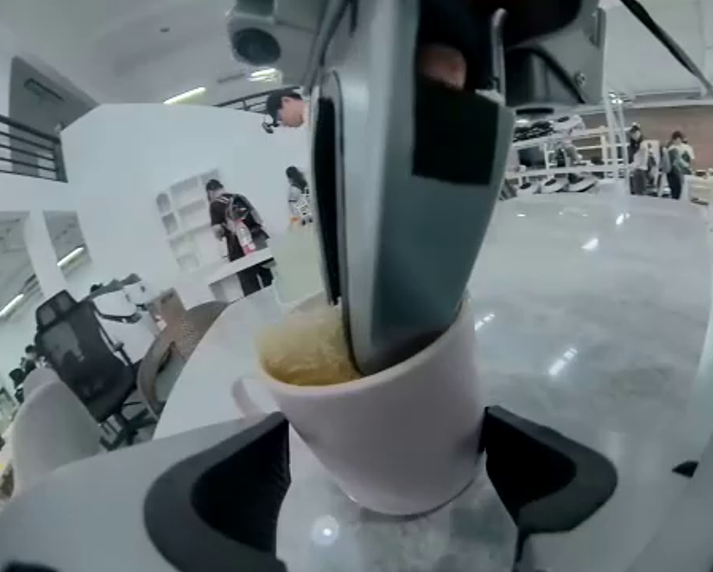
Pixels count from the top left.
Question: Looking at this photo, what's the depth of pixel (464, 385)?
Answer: approximately 6.5 centimeters

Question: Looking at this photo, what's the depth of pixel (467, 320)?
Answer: approximately 7.2 centimeters

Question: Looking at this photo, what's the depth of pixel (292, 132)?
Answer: approximately 319.3 centimeters

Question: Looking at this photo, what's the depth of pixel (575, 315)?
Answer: approximately 15.7 centimeters

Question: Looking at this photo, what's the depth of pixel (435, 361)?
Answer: approximately 6.9 centimeters

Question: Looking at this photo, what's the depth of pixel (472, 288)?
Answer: approximately 26.5 centimeters

